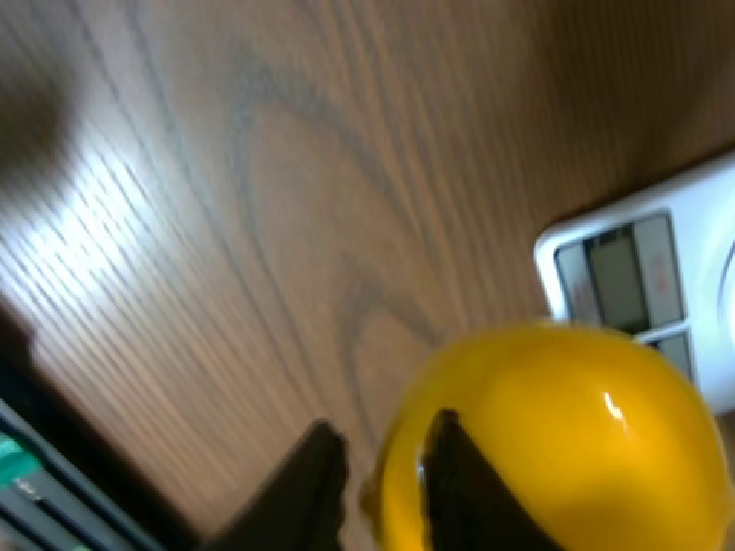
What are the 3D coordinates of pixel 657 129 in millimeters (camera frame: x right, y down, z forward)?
(135, -68, 225)

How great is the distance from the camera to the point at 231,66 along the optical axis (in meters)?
0.199

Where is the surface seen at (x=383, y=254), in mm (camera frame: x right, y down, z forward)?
(8, -10, 240)

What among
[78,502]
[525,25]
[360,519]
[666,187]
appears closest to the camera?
[525,25]

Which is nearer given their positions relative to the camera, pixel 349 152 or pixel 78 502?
pixel 349 152

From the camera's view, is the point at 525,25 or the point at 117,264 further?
the point at 117,264

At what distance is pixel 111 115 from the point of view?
204mm

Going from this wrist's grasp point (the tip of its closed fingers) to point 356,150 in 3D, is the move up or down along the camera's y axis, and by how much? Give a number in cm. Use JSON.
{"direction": "up", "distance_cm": 8.8}

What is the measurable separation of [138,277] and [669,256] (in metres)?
0.251

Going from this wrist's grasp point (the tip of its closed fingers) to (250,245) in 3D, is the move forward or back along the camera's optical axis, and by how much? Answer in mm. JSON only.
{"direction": "forward", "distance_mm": 138}

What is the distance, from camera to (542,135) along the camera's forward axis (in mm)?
222

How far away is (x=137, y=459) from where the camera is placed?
282 mm

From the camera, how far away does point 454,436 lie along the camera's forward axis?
0.085m

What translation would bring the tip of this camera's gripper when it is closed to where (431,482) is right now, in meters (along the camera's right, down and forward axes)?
(0.008, 0.001, -0.014)

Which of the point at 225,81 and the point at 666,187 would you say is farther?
the point at 666,187

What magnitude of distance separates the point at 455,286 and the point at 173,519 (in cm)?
22.0

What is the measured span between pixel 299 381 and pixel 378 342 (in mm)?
48

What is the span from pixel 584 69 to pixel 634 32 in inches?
0.99

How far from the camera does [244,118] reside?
0.208 meters

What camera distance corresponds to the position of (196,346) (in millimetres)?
254

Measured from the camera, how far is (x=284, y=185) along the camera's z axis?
0.728ft

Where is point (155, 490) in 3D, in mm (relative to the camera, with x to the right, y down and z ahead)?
(-123, 125, 292)

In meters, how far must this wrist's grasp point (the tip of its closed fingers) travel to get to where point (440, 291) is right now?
0.162

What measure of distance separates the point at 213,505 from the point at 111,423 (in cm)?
8.1

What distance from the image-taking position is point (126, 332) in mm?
248

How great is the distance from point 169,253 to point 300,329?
7.2 centimetres

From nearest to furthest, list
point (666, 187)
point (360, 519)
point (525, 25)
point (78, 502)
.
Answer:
point (525, 25), point (666, 187), point (78, 502), point (360, 519)
